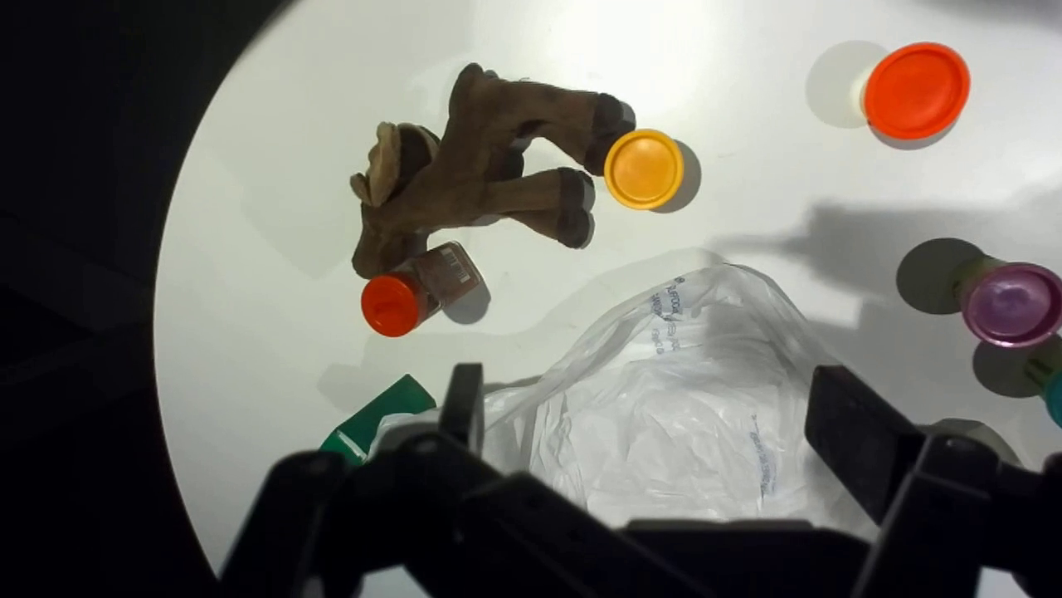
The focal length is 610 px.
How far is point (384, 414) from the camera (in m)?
0.485
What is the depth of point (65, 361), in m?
1.404
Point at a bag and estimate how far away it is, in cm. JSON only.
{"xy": [654, 426], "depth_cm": 49.4}
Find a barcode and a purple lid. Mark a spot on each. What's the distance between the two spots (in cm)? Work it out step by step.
Barcode: pixel (448, 252), depth ≈ 46.8 cm
Purple lid: pixel (1012, 306), depth ≈ 35.9 cm
Gap across the image ≈ 35.0 cm
Depth gap = 46.8 - 35.9 = 10.9 cm
Straight-line distance = sqrt(gap across the image^2 + depth gap^2) = sqrt(35.0^2 + 10.9^2) = 36.7 cm
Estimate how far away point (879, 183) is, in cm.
40.3
